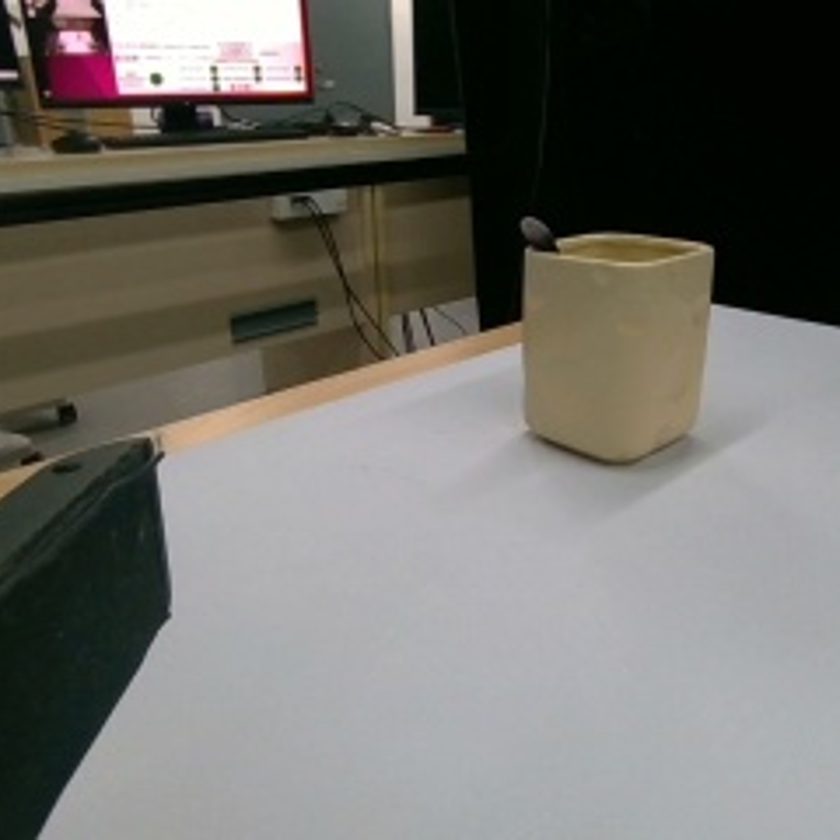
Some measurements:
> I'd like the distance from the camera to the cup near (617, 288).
approx. 0.368 m
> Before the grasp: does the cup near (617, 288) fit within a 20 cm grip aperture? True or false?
true
